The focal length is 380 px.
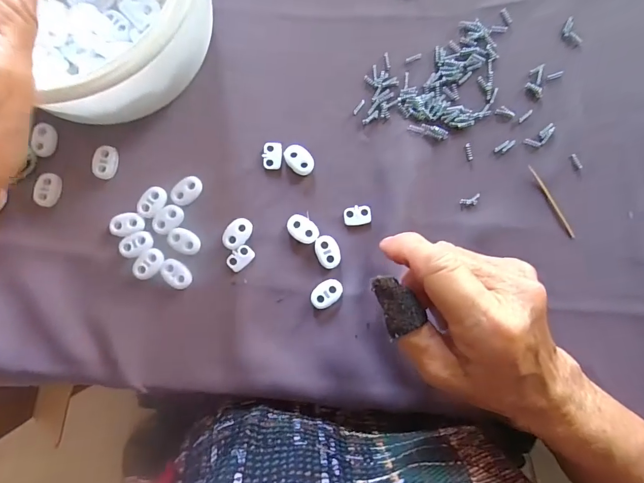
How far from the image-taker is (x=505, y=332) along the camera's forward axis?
16.2 cm

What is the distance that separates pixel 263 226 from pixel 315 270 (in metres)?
0.047

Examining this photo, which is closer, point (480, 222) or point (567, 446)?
point (567, 446)

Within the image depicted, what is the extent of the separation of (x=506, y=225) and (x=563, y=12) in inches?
6.35

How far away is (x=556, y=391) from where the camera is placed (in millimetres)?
194

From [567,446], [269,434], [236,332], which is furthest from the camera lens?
[236,332]

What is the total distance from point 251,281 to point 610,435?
0.752 ft

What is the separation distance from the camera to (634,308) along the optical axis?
265 millimetres

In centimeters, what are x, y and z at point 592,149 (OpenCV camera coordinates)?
(19.3, -6.5, 26.8)

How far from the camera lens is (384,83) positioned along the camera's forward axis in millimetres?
272

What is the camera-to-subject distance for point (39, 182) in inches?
10.34

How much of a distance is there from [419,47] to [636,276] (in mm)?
224

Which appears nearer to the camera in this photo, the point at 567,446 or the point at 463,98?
the point at 567,446

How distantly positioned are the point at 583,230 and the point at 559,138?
0.068 meters

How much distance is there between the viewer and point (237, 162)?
270 millimetres

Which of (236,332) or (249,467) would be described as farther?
(236,332)

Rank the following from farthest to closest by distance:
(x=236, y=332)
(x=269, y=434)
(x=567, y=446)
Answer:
(x=236, y=332), (x=269, y=434), (x=567, y=446)

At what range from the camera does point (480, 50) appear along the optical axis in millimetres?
272

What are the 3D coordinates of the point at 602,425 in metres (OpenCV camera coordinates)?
(0.154, 0.101, 0.208)

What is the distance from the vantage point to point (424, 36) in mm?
275

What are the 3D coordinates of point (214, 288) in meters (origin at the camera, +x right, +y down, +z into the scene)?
(-0.073, 0.032, 0.265)

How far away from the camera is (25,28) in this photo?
15.9cm

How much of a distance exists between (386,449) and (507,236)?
0.165 metres
